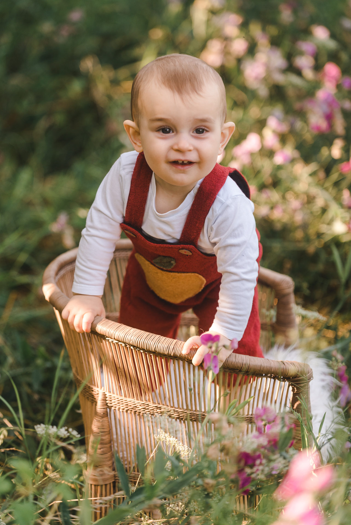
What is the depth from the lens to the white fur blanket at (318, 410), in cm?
215.1
